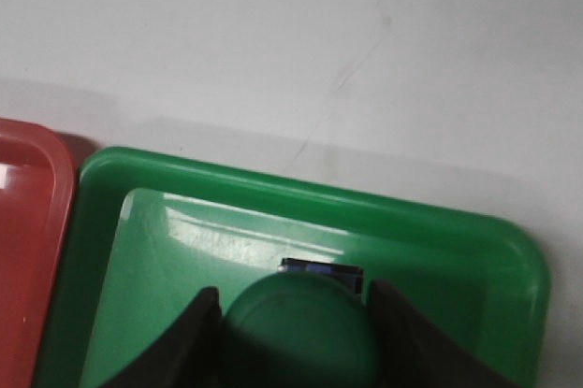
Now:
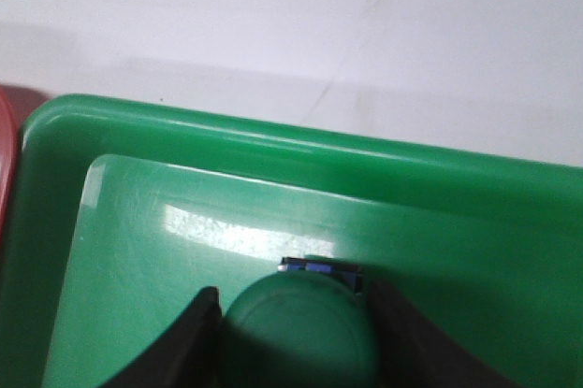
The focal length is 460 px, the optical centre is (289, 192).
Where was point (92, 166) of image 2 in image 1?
[127, 197]
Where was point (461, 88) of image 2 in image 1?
[398, 150]
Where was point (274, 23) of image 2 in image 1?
[266, 95]
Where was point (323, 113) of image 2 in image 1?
[300, 163]
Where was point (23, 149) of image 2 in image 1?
[80, 184]
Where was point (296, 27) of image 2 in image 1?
[282, 99]
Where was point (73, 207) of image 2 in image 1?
[112, 226]
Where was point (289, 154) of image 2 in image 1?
[275, 196]
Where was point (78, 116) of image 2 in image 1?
[122, 162]
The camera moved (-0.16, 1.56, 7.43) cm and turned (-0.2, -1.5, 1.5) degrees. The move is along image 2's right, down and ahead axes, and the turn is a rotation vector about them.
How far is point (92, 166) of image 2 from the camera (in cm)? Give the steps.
Match in image 1: (127, 197)
Lens distortion: small
Corrected for the turn = (127, 197) rotated by (0.2, 1.5, -1.5) degrees = (141, 199)
Parallax in x = 141 − 92 = 49 px
Pixels from centre = 141 − 289 = -148 px
Depth = (focal length × move right − pixels from centre × move ahead) ÷ parallax = (460 × (-0.16) − (-148) × 7.43) ÷ 49 = (-73.6 − (-1099.64)) ÷ 49 = 1026.04 ÷ 49 = 20.9 cm
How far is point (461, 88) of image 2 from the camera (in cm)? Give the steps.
Match in image 1: (398, 150)
Lens distortion: small
Corrected for the turn = (398, 150) rotated by (0.2, 1.5, -1.5) degrees = (410, 145)
Parallax in y = 145 − 88 = 57 px
Pixels from centre = 145 − 192 = -47 px
Depth = (focal length × move down − pixels from centre × move ahead) ÷ parallax = (460 × 1.56 − (-47) × 7.43) ÷ 57 = (717.6 − (-349.21)) ÷ 57 = 1066.81 ÷ 57 = 18.7 cm
